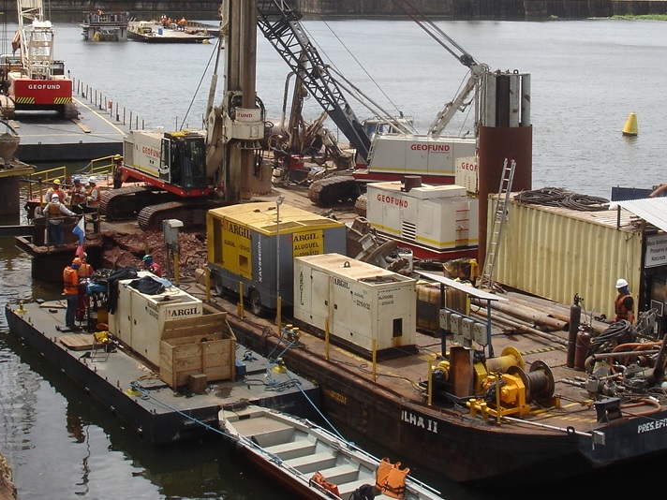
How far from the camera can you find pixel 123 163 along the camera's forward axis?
123 feet

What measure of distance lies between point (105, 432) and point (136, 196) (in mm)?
14181

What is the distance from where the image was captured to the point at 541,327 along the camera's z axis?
878 inches

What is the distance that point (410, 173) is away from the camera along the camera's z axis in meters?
36.5

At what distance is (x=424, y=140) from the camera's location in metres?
36.6

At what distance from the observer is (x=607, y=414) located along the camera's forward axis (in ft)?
56.4

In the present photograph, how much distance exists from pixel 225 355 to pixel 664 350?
7.62 m

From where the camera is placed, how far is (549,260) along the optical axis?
78.7 feet

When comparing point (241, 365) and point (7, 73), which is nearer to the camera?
point (241, 365)

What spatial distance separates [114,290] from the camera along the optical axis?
76.3ft

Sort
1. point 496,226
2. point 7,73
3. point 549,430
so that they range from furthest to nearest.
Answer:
1. point 7,73
2. point 496,226
3. point 549,430

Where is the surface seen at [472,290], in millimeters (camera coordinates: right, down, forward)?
(2324, 681, 19605)

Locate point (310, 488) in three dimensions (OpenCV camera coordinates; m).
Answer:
(-0.34, 3.55, 17.40)

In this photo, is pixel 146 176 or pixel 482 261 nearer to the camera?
pixel 482 261

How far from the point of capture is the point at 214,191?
3356cm

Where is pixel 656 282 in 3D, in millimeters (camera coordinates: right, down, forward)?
(5870, 588, 21421)

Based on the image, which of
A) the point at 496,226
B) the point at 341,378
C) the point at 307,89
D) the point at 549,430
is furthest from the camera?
the point at 307,89

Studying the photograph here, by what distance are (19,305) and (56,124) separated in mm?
32305

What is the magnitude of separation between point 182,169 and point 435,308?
41.6 feet

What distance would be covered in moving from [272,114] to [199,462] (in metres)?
56.2

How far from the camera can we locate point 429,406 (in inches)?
735

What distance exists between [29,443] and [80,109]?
46.0 metres

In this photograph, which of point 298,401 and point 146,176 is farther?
point 146,176
